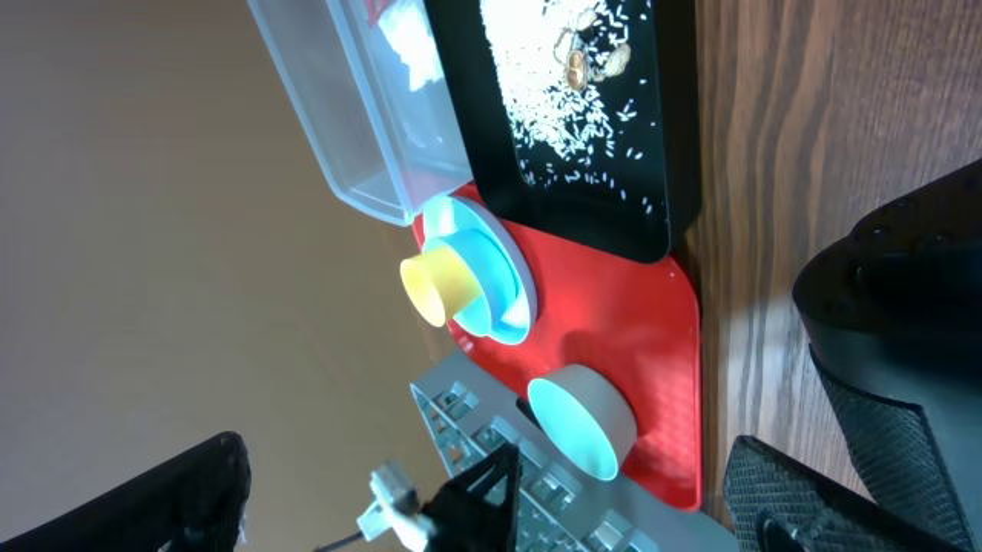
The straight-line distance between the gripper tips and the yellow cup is 39 cm.
